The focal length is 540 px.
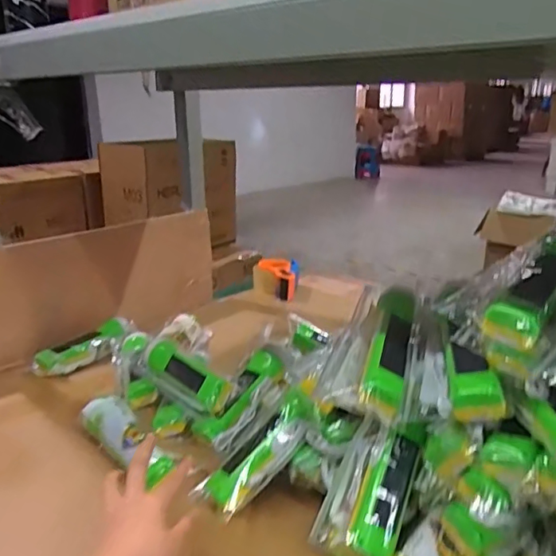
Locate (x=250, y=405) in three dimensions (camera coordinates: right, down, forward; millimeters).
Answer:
(-38, 174, 738)

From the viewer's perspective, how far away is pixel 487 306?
0.45 m

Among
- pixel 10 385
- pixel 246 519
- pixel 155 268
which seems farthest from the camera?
pixel 155 268

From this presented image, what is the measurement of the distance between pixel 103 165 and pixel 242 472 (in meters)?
2.25

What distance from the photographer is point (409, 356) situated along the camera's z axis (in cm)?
53.6

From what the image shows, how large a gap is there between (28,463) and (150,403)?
177 mm

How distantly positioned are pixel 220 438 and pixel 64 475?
0.765ft

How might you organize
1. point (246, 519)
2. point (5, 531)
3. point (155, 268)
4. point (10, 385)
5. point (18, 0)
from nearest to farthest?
1. point (246, 519)
2. point (5, 531)
3. point (18, 0)
4. point (10, 385)
5. point (155, 268)

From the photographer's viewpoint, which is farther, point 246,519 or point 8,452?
point 8,452

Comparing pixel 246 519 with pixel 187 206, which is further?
pixel 187 206

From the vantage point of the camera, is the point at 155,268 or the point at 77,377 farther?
the point at 155,268

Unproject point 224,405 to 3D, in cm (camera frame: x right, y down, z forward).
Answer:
(-7.1, 16.9, 71.4)

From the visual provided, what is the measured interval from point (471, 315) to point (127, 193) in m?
2.30

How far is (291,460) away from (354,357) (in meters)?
0.14

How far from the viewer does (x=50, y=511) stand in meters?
0.71

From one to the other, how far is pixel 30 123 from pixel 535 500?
78.6cm

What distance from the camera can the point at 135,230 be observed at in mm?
1115

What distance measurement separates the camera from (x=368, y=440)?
1.769 ft

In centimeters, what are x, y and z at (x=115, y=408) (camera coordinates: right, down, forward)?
(-21.5, 17.3, 71.7)

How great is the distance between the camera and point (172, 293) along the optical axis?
1.23 m

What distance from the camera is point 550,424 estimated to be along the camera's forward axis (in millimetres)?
421

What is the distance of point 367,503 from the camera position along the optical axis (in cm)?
51.0

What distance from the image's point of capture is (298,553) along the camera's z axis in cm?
53.6
